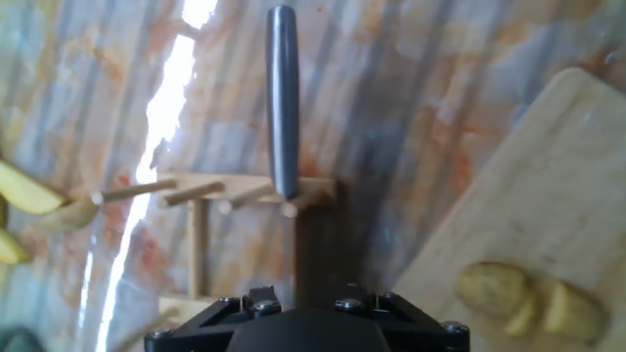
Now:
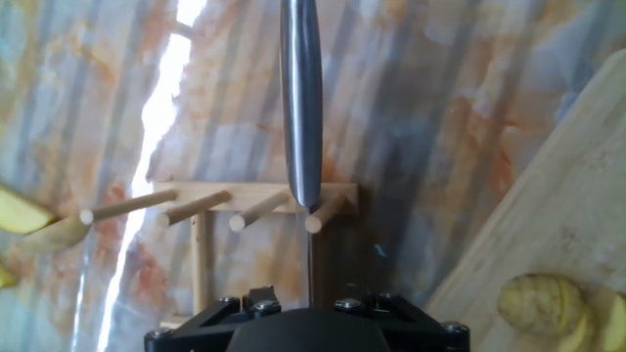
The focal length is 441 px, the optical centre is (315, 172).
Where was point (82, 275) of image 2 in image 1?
[90, 254]
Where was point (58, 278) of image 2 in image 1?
[68, 256]
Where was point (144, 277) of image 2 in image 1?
[146, 257]
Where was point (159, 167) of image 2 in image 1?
[161, 159]
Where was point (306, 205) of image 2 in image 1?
[285, 195]
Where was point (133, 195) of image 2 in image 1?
[137, 182]
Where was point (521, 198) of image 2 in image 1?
[476, 195]
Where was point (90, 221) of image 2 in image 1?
[100, 202]
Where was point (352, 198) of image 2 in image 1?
[330, 192]
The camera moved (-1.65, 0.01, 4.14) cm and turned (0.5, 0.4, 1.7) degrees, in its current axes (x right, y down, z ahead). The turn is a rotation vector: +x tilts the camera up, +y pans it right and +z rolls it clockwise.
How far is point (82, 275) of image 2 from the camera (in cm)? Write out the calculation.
Same point in image 1: (90, 254)
Lens distortion: small
Without the rotation = (90, 254) rotated by (-0.5, -0.4, -1.7) degrees = (88, 265)
Disparity in y = 265 − 275 = -10 px
Pixels from centre = 265 − 172 = 93 px
Depth = (focal length × move down − pixels from centre × move ahead) / disparity = (441 × 0.01 − 93 × 4.14) / (-10) = (4.41 − 385.02) / (-10) = -380.61 / (-10) = 38.1 cm
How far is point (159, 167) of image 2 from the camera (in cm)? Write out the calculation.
Same point in image 1: (161, 159)
Lens distortion: small
Without the rotation = (161, 159) rotated by (-0.5, -0.4, -1.7) degrees = (157, 167)
Disparity in x = 157 − 159 = -2 px, too small to triangulate
Depth ≈ 35.3 cm
